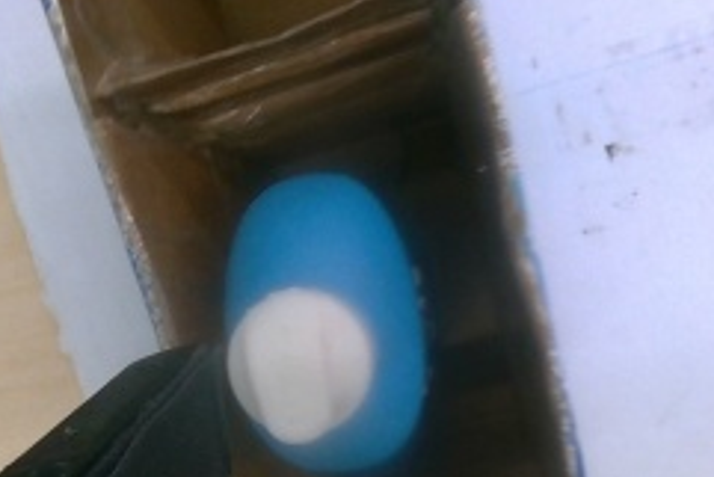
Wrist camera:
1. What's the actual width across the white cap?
3.2 centimetres.
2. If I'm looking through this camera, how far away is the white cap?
13.8 centimetres.
